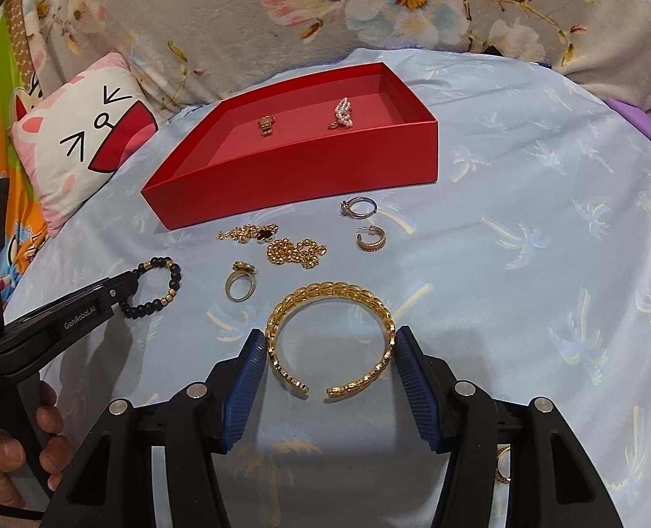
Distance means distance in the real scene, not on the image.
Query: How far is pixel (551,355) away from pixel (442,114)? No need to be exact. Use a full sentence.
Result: Going straight from pixel (551,355) to pixel (442,114) covers 267 millimeters.
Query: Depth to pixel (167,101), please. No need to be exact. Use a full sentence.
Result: The camera is separated from pixel (167,101) by 533 millimeters.
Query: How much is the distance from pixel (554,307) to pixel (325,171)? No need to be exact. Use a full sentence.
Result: The real-world distance between pixel (554,307) and pixel (325,171) is approximately 168 millimeters.
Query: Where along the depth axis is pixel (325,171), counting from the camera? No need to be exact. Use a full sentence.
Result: Pixel (325,171) lies at roughly 190 millimeters from the camera.
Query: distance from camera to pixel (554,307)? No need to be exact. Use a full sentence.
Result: Pixel (554,307) sits 110 millimeters from the camera.
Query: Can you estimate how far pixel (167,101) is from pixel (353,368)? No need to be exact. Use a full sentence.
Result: Taking depth into account, pixel (353,368) and pixel (167,101) are 732 millimeters apart.
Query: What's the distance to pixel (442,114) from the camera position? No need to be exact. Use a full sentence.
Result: Measured from the camera, pixel (442,114) is 261 millimeters away.
